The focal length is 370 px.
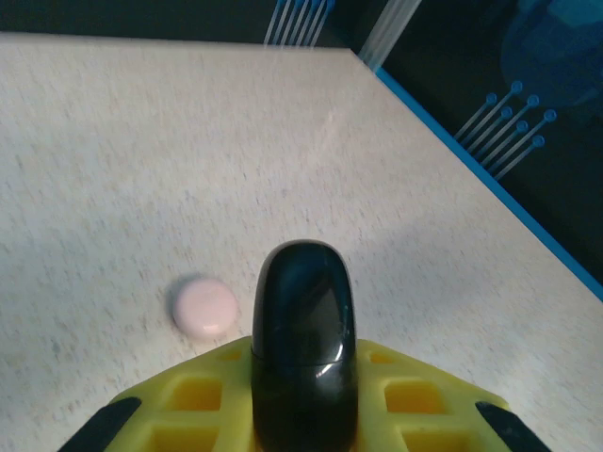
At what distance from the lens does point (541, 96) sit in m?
0.60

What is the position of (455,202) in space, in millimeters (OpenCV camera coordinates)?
(235, -34, 557)

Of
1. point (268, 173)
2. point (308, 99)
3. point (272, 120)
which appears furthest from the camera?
point (308, 99)

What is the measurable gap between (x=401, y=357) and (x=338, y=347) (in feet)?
0.07

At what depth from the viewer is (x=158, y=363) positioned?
25.6 centimetres

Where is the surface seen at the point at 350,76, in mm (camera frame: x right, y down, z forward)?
(92, -276, 679)

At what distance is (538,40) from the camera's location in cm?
58.1

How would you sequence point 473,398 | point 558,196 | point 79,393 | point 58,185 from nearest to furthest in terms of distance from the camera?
point 473,398 → point 79,393 → point 58,185 → point 558,196

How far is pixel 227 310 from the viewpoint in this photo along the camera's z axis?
0.28 meters

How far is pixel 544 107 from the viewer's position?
0.60 meters

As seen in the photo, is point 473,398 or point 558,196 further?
point 558,196

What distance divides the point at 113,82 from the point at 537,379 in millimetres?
577

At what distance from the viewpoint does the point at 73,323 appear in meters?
0.25

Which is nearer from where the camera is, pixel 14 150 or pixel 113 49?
pixel 14 150

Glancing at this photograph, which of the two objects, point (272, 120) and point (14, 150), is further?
point (272, 120)

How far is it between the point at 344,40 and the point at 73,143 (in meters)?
0.56

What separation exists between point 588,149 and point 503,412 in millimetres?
680

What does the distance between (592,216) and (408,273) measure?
0.40 m

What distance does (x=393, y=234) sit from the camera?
450 mm

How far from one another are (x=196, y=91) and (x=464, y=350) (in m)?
0.43

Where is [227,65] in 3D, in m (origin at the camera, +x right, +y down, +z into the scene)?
(-0.107, -0.231, 0.528)

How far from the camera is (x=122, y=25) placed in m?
0.45

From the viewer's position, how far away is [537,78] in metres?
0.60
